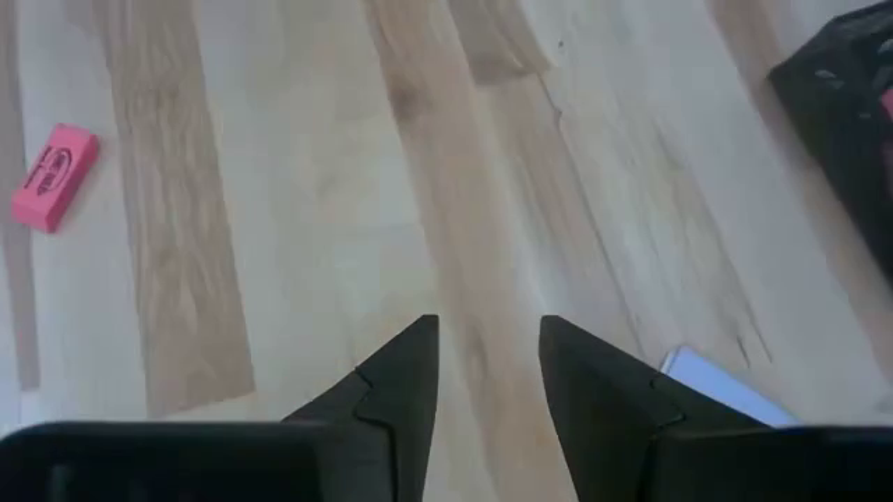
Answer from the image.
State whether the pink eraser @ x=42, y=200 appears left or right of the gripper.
left

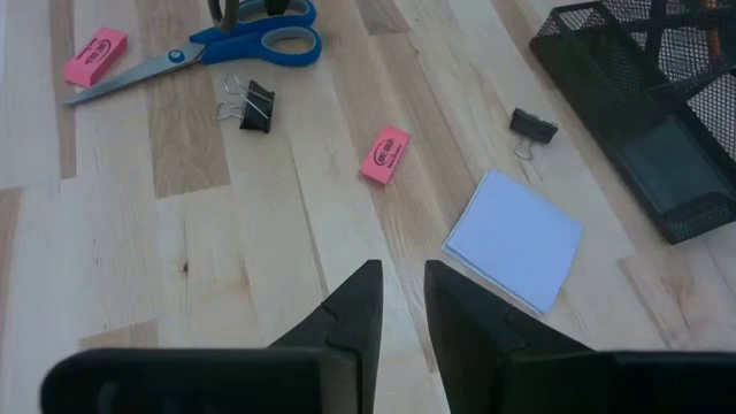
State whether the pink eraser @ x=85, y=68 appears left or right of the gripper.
left

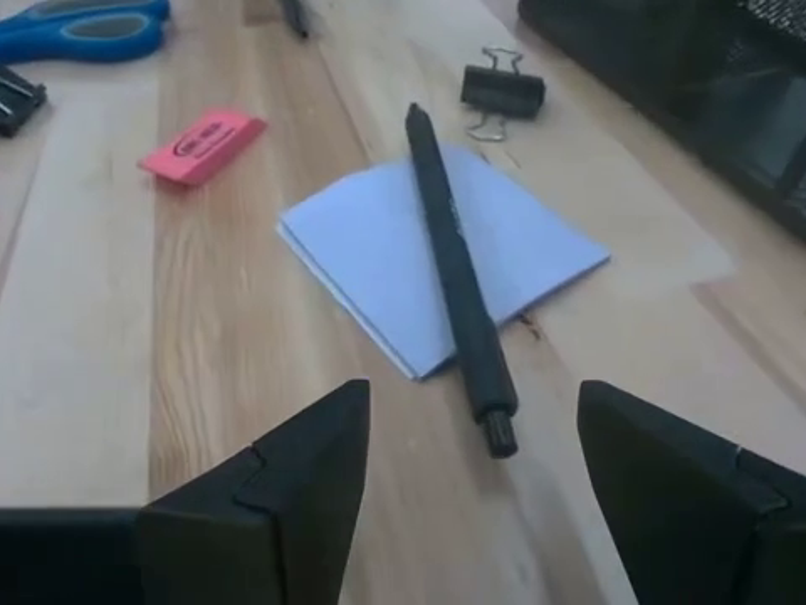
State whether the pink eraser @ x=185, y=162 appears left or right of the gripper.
left

